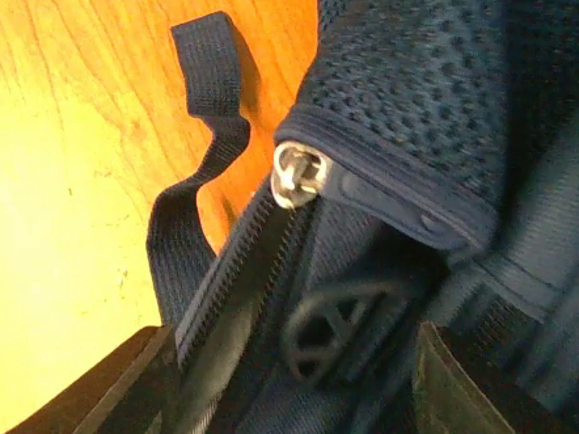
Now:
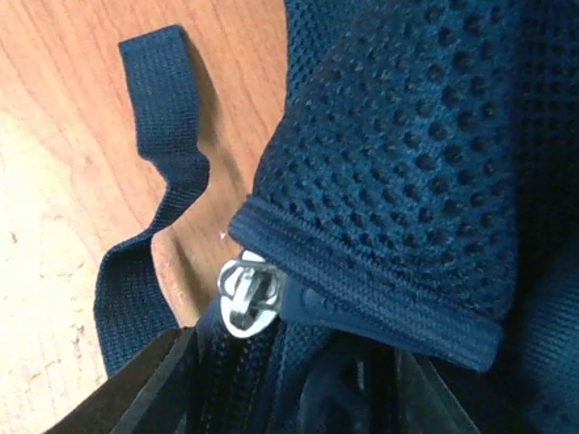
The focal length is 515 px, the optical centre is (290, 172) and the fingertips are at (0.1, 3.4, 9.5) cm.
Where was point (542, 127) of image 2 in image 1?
[528, 53]
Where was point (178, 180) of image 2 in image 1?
[223, 134]
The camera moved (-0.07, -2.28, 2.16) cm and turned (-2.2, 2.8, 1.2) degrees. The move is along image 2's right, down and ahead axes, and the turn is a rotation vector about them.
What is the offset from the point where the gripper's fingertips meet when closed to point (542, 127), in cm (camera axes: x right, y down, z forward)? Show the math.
In image 1: (528, 53)
Lens distortion: small
With the camera's turn undone = (528, 53) rotated by (2.2, -2.8, -1.2) degrees = (498, 30)
Shift in y = 30 − 127 = -97 px
Pixels from centre = 30 − 172 = -142 px
Depth = (focal length × move down − pixels from centre × move ahead) ÷ shift = (515 × (-2.28) − (-142) × 2.16) ÷ (-97) = (-1174.2 − (-306.72)) ÷ (-97) = -867.48 ÷ (-97) = 8.9 cm
Right of the camera = (x − centre x) × depth ÷ focal length = (542 − 290) × 8.9 ÷ 515 = 4.4 cm
Down from the camera = (y − centre y) × depth ÷ focal length = (127 − 172) × 8.9 ÷ 515 = -0.8 cm
Offset = (right, down, depth) − fingertips = (4.4, -0.8, 8.9) − (0.1, 3.4, 9.5) = (4.3, -4.2, -0.6) cm
Between the fingers? no
